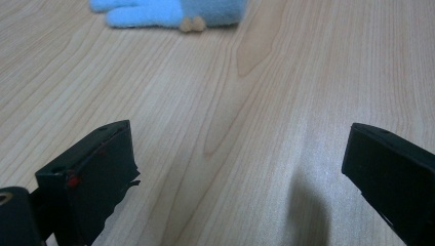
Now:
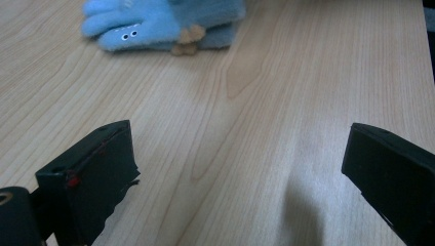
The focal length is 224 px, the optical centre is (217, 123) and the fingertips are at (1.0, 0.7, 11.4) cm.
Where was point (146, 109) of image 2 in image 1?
[156, 86]
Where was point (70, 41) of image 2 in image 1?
[76, 18]
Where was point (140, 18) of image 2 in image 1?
out of view
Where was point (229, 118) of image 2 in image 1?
[240, 95]
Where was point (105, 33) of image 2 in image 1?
[112, 10]
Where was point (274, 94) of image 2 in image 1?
[285, 73]
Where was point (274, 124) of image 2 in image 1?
[285, 101]
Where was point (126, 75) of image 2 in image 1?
[135, 52]
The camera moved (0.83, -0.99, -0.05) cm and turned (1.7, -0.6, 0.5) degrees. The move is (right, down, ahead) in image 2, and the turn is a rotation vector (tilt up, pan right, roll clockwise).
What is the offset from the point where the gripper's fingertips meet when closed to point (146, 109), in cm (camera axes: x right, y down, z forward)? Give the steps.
Same point in image 1: (156, 86)
Lens distortion: small
Without the rotation = (156, 86) rotated by (-1.7, 0.6, -0.5) degrees = (158, 93)
Parallax in y = 93 - 109 = -16 px
Pixels from centre = 93 - 123 = -30 px
Depth = (focal length × move down - pixels from centre × move ahead) / parallax = (224 × (-0.99) - (-30) × (-0.05)) / (-16) = (-221.76 - 1.5) / (-16) = -223.26 / (-16) = 14.0 cm
Right of the camera = (x - centre x) × depth / focal length = (146 - 217) × 14.0 / 224 = -4.4 cm
Down from the camera = (y - centre y) × depth / focal length = (109 - 123) × 14.0 / 224 = -0.9 cm
From the fingertips = (right, down, depth) - fingertips = (-4.4, -0.9, 14.0) - (1.0, 0.7, 11.4) = (-5.4, -1.6, 2.6) cm
Between the fingers? no
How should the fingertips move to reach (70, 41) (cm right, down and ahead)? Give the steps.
Same point in image 1: (76, 18)
Lens distortion: small
Without the rotation = (76, 18) rotated by (-1.7, 0.6, -0.5) degrees = (80, 28)
Parallax in y = 28 - 41 = -13 px
Pixels from centre = 28 - 123 = -95 px
Depth = (focal length × move down - pixels from centre × move ahead) / parallax = (224 × (-0.99) - (-95) × (-0.05)) / (-13) = (-221.76 - 4.75) / (-13) = -226.51 / (-13) = 17.4 cm
Right of the camera ≈ -11.6 cm
Down from the camera ≈ -6.5 cm
From the fingertips = (right, down, depth) - fingertips = (-11.6, -6.5, 17.4) - (1.0, 0.7, 11.4) = (-12.6, -7.2, 6.0) cm
Between the fingers? no
